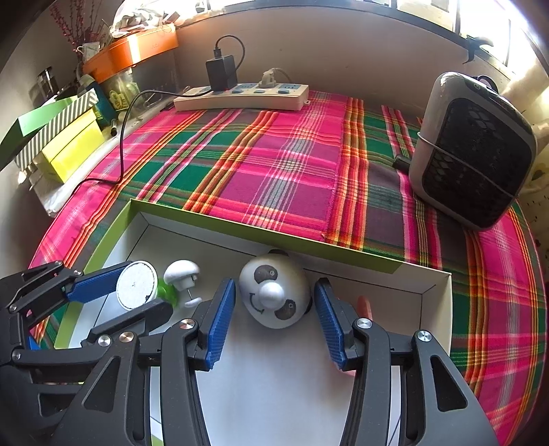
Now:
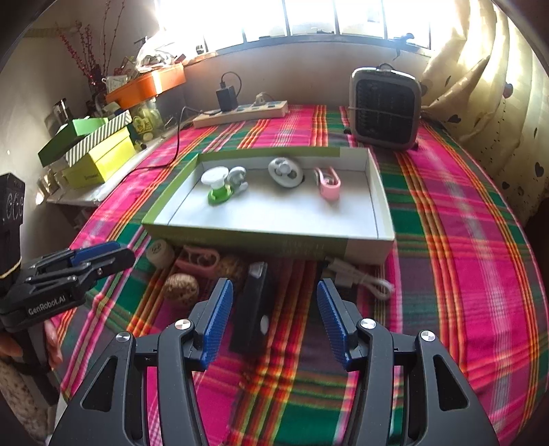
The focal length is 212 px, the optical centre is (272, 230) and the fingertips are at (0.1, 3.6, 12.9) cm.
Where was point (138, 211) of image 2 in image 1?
[73, 266]
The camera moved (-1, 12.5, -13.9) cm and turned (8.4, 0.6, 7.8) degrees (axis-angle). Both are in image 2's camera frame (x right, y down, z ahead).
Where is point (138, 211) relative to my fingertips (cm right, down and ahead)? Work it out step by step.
Same point in image 1: (73, 266)
Lens distortion: too large to triangulate
Estimated depth ≈ 27.8 cm
Right of the camera ≈ -20.8 cm
Down from the camera ≈ -2.9 cm
Offset = (right, down, depth) − fingertips = (-20.8, -2.9, 27.8) − (0.1, 3.6, 12.9) = (-20.9, -6.5, 14.9) cm
Between the fingers? no
